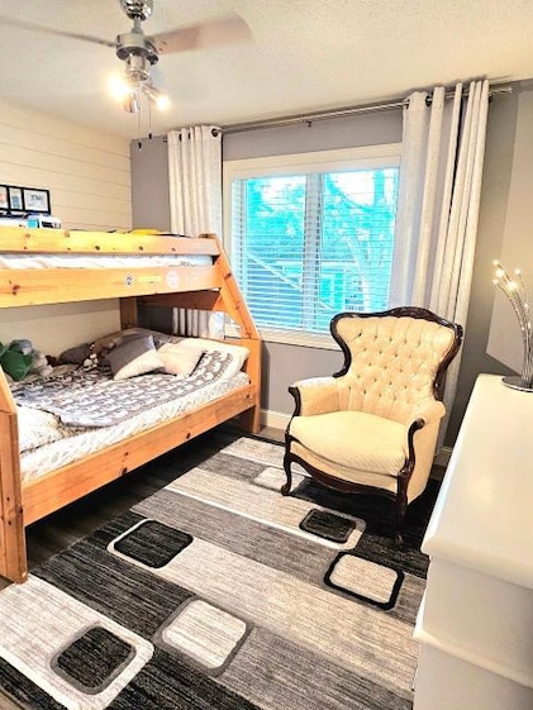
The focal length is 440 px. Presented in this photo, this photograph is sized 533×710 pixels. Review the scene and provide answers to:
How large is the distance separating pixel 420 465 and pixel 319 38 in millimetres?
2135

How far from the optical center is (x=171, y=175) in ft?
11.7

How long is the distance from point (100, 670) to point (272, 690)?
59cm

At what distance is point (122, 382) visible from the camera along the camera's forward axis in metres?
3.18

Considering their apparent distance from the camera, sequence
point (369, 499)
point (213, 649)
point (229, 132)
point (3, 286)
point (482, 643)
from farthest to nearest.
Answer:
1. point (229, 132)
2. point (369, 499)
3. point (3, 286)
4. point (213, 649)
5. point (482, 643)

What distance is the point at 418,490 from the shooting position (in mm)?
2369

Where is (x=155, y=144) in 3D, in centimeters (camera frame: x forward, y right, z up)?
(378, -98, 186)

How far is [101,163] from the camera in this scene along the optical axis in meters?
3.72

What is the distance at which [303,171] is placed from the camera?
127 inches

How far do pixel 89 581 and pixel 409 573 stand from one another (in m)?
1.43

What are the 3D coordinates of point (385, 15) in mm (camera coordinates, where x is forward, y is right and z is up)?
(1777, 505, 1443)

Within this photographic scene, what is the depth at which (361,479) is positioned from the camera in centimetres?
235

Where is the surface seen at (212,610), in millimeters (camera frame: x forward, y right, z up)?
(1863, -218, -1019)

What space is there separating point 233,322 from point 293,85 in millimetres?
1842

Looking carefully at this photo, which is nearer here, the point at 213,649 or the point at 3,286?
the point at 213,649

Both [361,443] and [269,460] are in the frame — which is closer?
[361,443]

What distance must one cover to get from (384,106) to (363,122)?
0.63ft

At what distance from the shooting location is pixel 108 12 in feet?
5.82

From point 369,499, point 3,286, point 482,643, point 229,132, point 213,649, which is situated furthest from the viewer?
point 229,132

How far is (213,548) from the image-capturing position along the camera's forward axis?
221 centimetres

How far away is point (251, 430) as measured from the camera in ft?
11.8

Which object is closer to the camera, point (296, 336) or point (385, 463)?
point (385, 463)

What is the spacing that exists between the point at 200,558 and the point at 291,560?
0.43 meters
